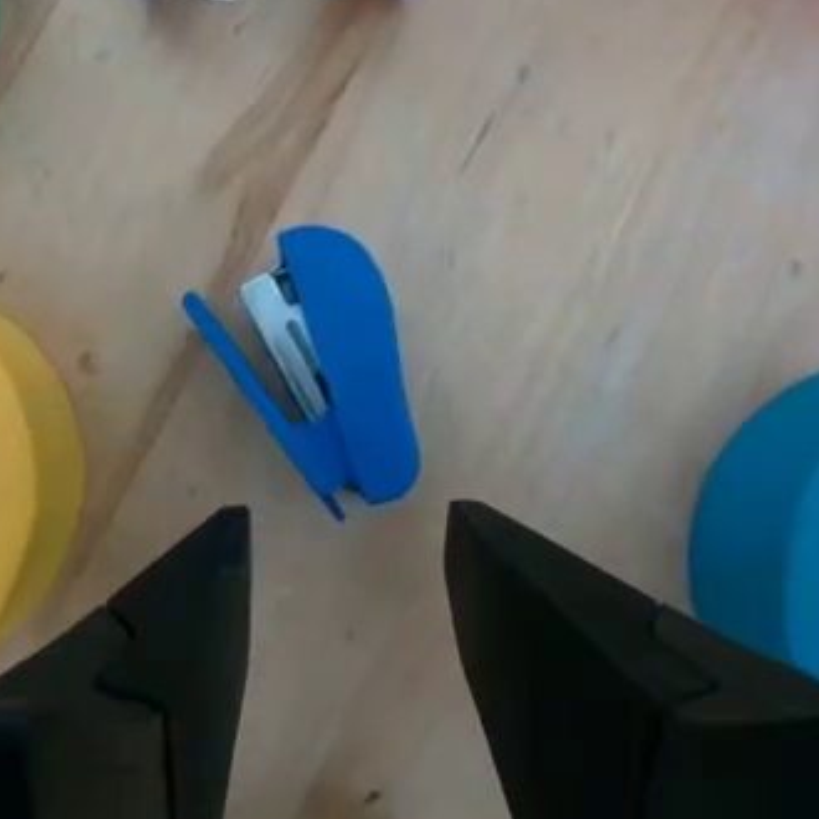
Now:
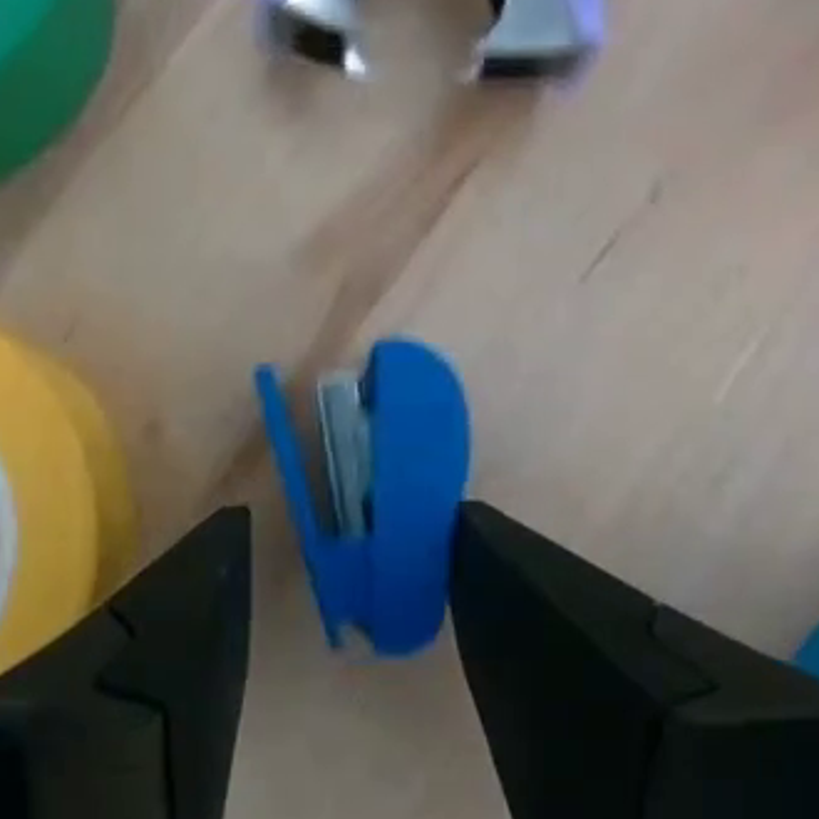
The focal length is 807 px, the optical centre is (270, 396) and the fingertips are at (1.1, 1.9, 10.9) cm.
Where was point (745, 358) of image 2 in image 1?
[626, 215]
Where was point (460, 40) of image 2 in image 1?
out of view
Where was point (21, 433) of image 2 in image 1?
out of view
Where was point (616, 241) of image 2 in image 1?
[493, 121]
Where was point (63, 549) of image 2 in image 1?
[6, 489]
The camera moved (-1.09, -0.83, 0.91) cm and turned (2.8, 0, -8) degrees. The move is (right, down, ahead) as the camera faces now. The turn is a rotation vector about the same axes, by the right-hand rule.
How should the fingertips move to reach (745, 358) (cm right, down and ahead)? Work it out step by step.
Same point in image 1: (626, 215)
Lens distortion: small
Corrected for the turn = (626, 215) rotated by (-2.8, 0, 8) degrees = (642, 307)
Disparity in x = 642 - 745 = -103 px
Pixels from centre = 642 - 270 = 372 px
Depth = (focal length * move right - pixels from centre * move ahead) / disparity = (807 * (-1.09) - 372 * 0.91) / (-103) = (-879.63 - 338.52) / (-103) = -1218.15 / (-103) = 11.8 cm
Right of the camera = (x - centre x) * depth / focal length = (745 - 270) * 11.8 / 807 = 6.9 cm
Down from the camera = (y - centre y) * depth / focal length = (358 - 396) * 11.8 / 807 = -0.6 cm
Offset = (right, down, depth) - fingertips = (6.9, -0.6, 11.8) - (1.1, 1.9, 10.9) = (5.8, -2.5, 0.9) cm
If I closed now, would that point be between the fingertips? no
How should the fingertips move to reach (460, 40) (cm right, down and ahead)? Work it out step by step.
Same point in image 1: out of view, so can't triangulate
Depth by eye ~ 12.3 cm
Right of the camera = (x - centre x) * depth / focal length = (460 - 270) * 12.3 / 807 = 2.9 cm
Down from the camera = (y - centre y) * depth / focal length = (40 - 396) * 12.3 / 807 = -5.4 cm
Offset = (right, down, depth) - fingertips = (2.9, -5.4, 12.3) - (1.1, 1.9, 10.9) = (1.8, -7.3, 1.4) cm
If I closed now, would that point be between the fingertips? no
